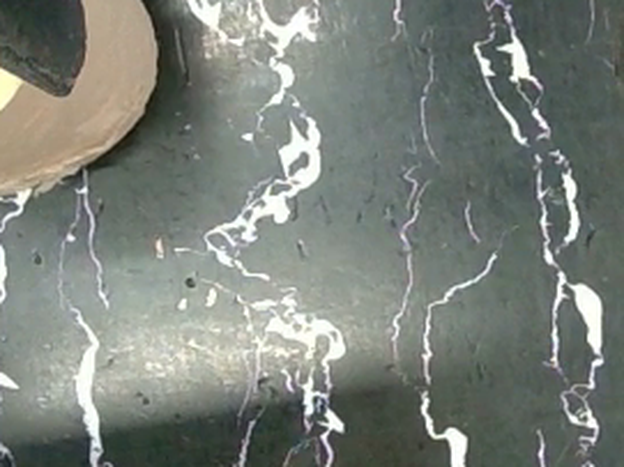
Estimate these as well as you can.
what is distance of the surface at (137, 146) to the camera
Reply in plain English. The camera is 0.363 meters from the surface at (137, 146).
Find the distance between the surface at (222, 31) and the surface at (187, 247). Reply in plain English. Close to 0.087 meters.
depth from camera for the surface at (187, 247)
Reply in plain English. That's 0.360 meters.
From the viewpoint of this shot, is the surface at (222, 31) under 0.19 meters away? no
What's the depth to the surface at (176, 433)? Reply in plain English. The surface at (176, 433) sits about 0.360 meters away.
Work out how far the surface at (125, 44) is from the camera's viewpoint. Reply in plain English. That's 0.327 meters.
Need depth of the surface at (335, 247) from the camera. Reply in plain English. The surface at (335, 247) sits about 0.352 meters away.
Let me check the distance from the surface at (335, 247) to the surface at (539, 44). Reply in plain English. Looks like 0.111 meters.
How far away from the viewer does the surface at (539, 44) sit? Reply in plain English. I'd estimate 0.341 meters.
